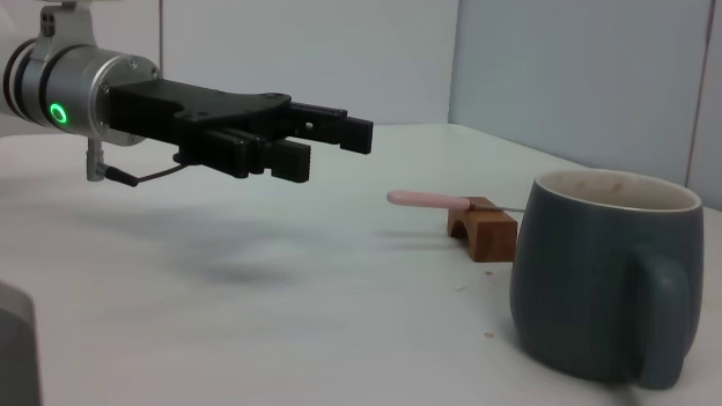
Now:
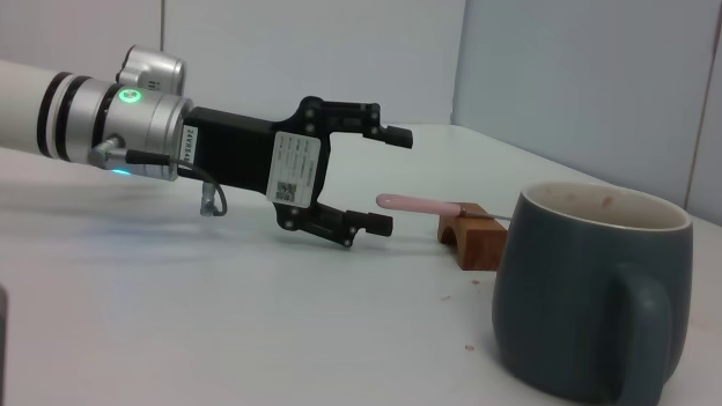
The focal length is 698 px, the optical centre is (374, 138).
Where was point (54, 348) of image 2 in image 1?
[84, 353]
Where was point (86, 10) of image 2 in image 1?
hidden
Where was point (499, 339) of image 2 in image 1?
[518, 325]
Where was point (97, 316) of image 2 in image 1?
[122, 320]
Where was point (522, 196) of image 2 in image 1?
[536, 184]
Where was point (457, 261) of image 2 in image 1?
[469, 254]
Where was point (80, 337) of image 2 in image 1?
[108, 341]
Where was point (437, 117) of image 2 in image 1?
[434, 117]
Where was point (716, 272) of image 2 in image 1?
[721, 254]
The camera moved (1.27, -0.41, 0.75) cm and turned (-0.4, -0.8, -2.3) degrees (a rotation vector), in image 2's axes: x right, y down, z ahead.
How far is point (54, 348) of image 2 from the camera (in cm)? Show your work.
In image 1: (84, 353)
Lens distortion: small
Without the rotation = (84, 353) rotated by (0.4, 0.8, 2.3) degrees = (88, 335)
Disparity in x = 88 - 54 = 34 px
Pixels from centre = 88 - 374 = -286 px
Depth = (focal length * move right - pixels from centre * move ahead) / disparity = (698 * 1.27 - (-286) * 0.75) / 34 = (886.46 - (-214.5)) / 34 = 1100.96 / 34 = 32.4 cm
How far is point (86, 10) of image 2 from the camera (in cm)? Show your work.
In image 1: hidden, so can't triangulate
Depth by eye ~ 79.0 cm
